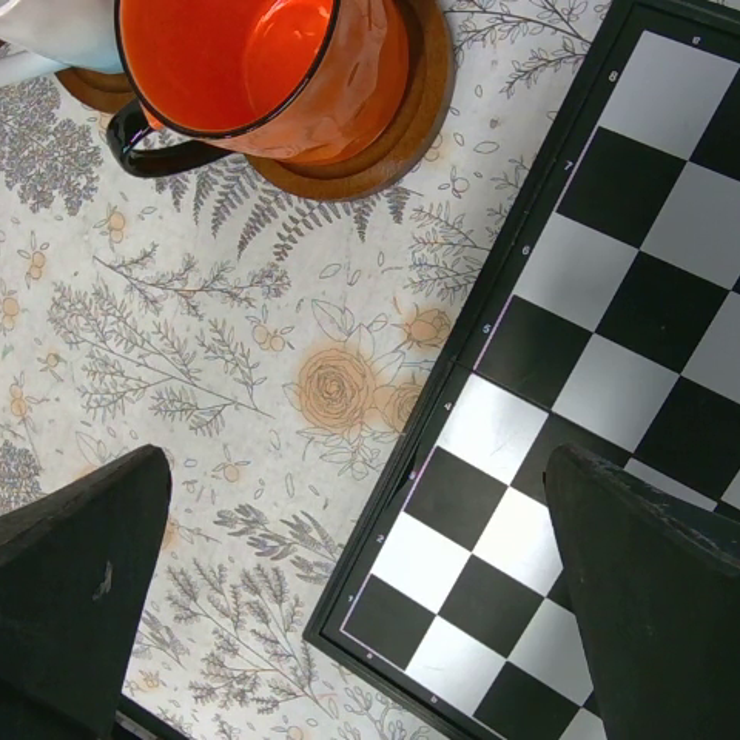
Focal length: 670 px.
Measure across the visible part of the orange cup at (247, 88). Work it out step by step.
Physical size ≈ 10.3 cm
Edge pixels: (136, 88), (404, 88)
Apparent size = 404 - 136 = 268 px
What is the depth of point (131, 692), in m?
0.403
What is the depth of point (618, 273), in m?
0.257
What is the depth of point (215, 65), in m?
0.279
